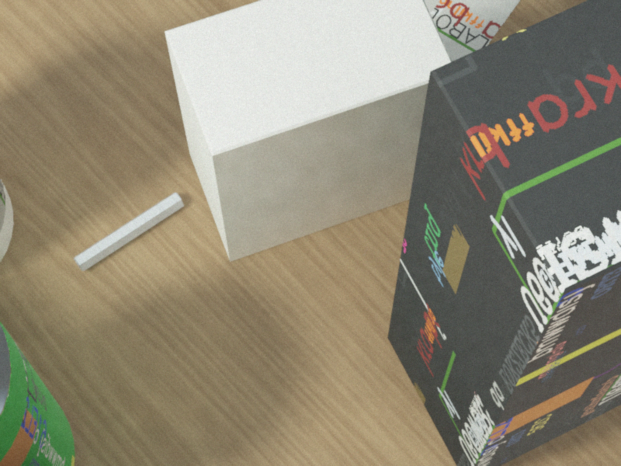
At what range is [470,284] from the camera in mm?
376

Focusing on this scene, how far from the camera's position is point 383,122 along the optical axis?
18.47 inches

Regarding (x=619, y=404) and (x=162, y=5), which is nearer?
(x=619, y=404)

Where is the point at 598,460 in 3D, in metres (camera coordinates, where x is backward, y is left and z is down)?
(-0.508, -0.106, 0.083)

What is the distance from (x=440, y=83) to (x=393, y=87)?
12.9 centimetres

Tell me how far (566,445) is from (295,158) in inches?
5.87

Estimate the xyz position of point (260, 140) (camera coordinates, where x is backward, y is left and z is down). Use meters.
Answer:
(-0.447, 0.016, -0.030)

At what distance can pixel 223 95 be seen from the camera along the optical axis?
0.451 m

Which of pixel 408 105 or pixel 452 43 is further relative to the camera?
pixel 452 43

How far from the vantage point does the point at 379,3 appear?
1.522 feet

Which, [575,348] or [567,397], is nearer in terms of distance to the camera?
[575,348]

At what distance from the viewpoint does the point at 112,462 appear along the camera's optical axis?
50.9cm

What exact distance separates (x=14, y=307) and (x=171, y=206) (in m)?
0.071

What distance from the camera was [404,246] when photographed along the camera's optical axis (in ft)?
1.412

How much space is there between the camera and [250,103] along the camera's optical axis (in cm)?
45.0

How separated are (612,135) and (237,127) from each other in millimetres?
159

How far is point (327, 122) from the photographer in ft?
1.486

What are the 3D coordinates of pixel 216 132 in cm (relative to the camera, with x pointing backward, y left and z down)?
(-44.7, 3.0, -3.2)

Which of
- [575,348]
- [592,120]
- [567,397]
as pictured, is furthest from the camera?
[567,397]

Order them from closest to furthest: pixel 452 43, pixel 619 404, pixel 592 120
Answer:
1. pixel 592 120
2. pixel 619 404
3. pixel 452 43

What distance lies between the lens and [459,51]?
0.569 m

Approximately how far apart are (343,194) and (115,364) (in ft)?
0.352

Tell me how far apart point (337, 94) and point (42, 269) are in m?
0.153
